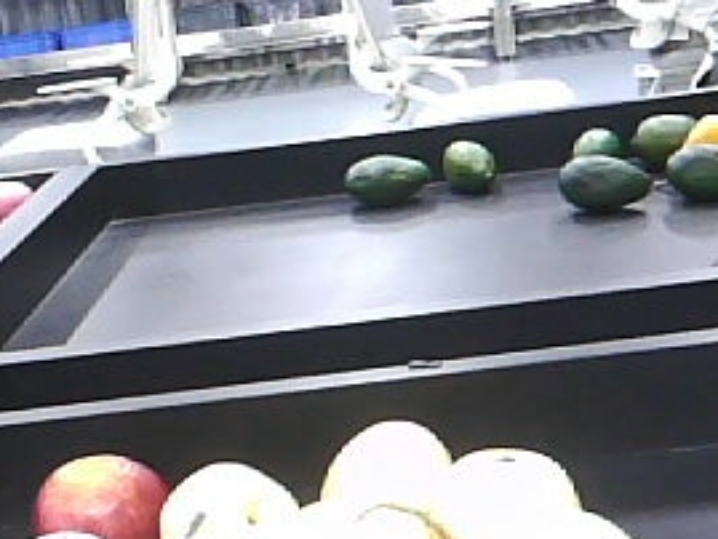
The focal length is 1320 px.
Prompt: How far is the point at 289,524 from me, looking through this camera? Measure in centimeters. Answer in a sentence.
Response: The distance from the camera to the point at 289,524 is 67.1 cm.

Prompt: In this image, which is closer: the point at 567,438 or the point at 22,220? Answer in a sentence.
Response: Of the point at 22,220 and the point at 567,438, the one nearer the lens is the point at 567,438.

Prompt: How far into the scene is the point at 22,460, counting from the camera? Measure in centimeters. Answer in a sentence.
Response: Measured from the camera, the point at 22,460 is 85.1 cm away.

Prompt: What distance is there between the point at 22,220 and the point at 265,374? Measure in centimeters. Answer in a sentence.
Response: The point at 22,220 and the point at 265,374 are 55.9 cm apart.

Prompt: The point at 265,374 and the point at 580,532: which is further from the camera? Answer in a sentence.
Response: Of the point at 265,374 and the point at 580,532, the one with the larger depth is the point at 265,374.

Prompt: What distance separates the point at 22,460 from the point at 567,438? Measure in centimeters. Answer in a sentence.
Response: The direct distance between the point at 22,460 and the point at 567,438 works out to 35.0 cm.

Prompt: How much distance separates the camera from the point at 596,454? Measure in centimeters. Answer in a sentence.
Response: The distance from the camera to the point at 596,454 is 83.9 cm.

